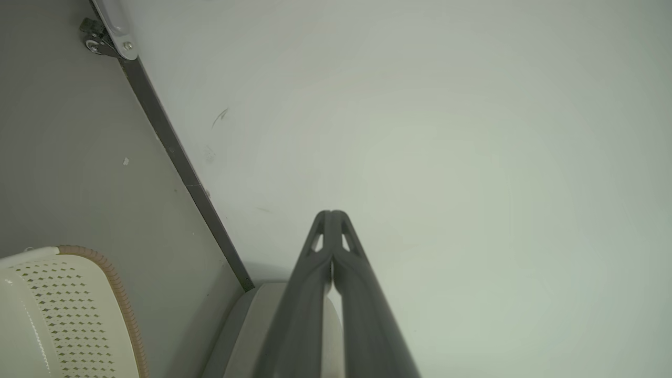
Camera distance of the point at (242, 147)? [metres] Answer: Looks like 0.598 m.
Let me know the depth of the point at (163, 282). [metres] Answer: It's roughly 0.568 m from the lens.
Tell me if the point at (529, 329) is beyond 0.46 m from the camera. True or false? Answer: true
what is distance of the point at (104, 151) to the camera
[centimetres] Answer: Somewhere near 46.5 cm.
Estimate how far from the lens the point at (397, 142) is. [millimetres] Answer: That's 560 mm.
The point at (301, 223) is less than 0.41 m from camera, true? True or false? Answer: false
